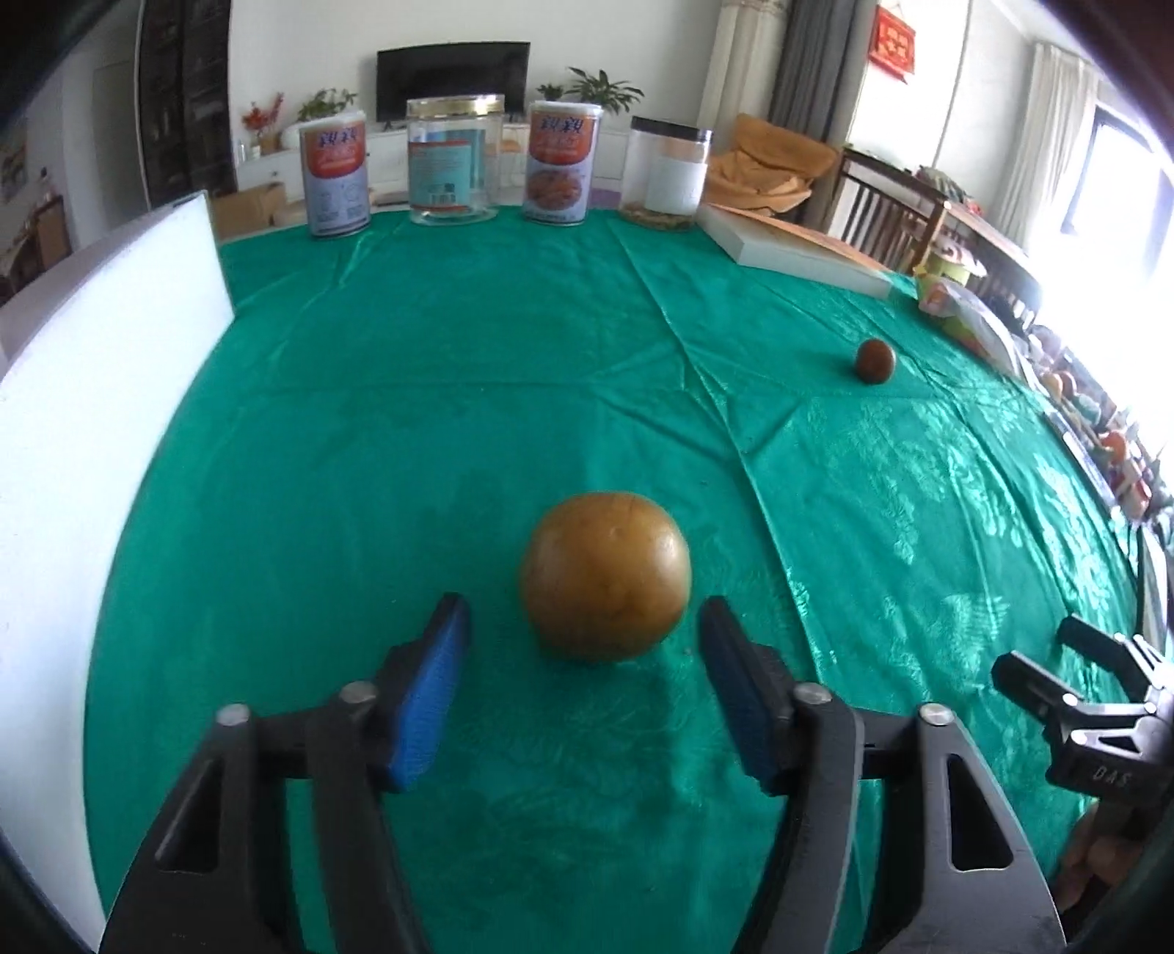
1. The yellow-brown fruit vs the green cloth, which is nearer the lens?
The yellow-brown fruit.
2. Would a ruler show the yellow-brown fruit as wider than 0.7 in?
Yes.
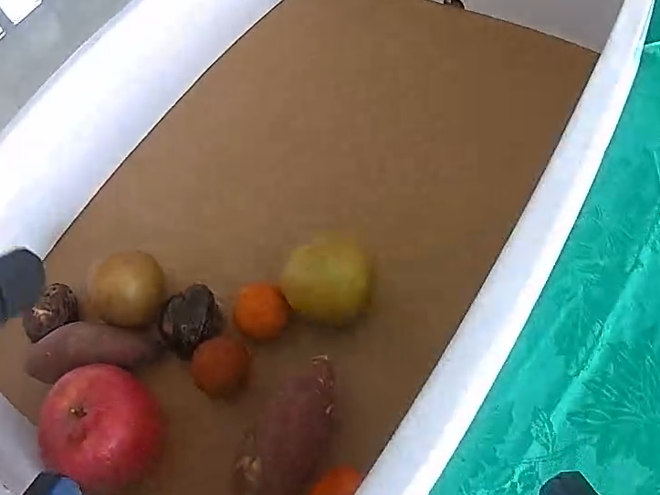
3. The white-walled box vs the brown pear, which is nearer the lens?
The white-walled box.
4. Would a ruler show the yellow fruit as wider than 1.4 in?
Yes.
